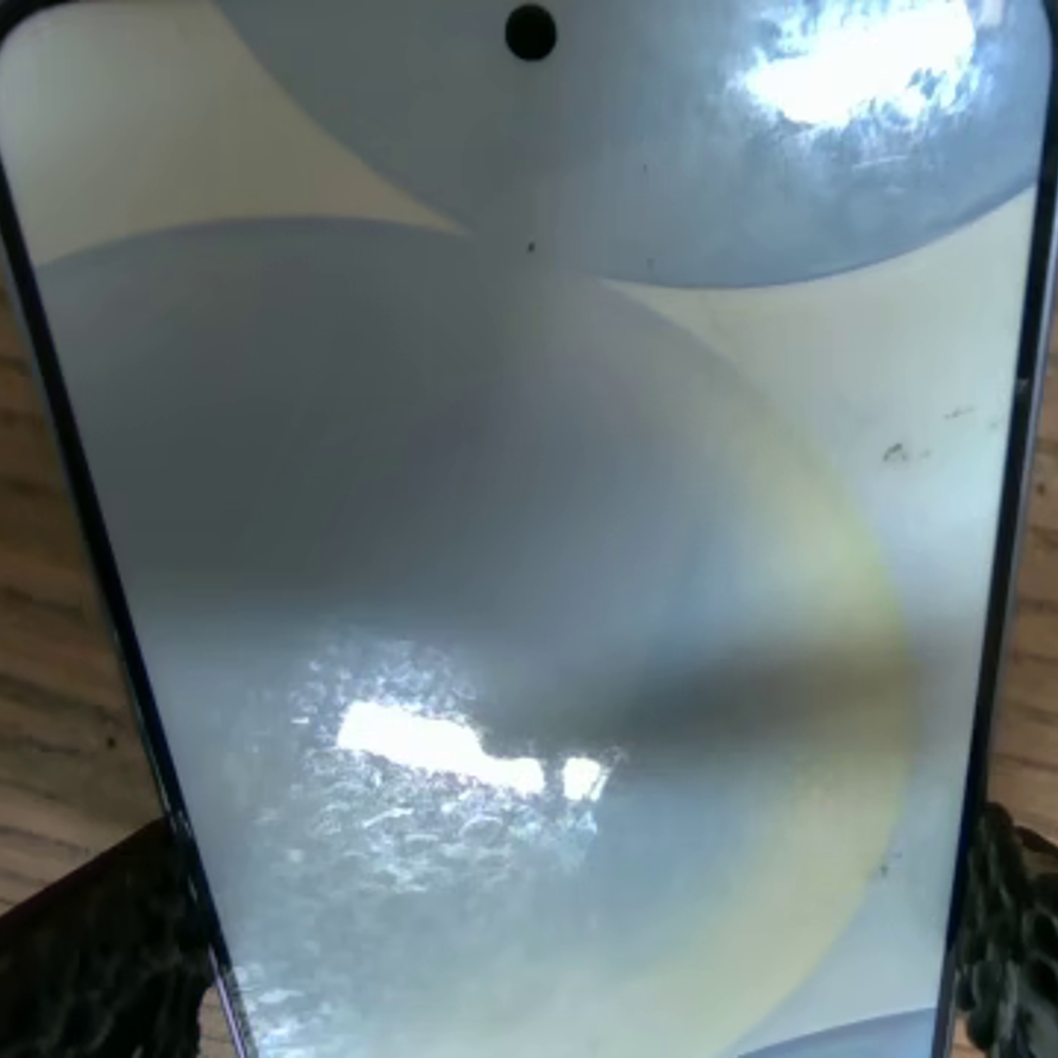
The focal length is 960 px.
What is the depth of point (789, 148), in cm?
6.8
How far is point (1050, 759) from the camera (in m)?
0.100
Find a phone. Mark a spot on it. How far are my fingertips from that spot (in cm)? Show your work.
Where the fingertips would meet: at (588, 869), depth ≈ 9.5 cm
Phone: at (533, 295), depth ≈ 7.2 cm
Ahead = object depth - fingertip depth = 7.2 - 9.5 = -2.3 cm
Right of the fingertips ≈ -0.4 cm
Down from the fingertips ≈ -5.1 cm
Straight-line distance = √(ahead² + right² + down²) = √((-2.3)² + (-0.4)² + (-5.1)²) = 5.6 cm
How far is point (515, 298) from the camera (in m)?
0.072
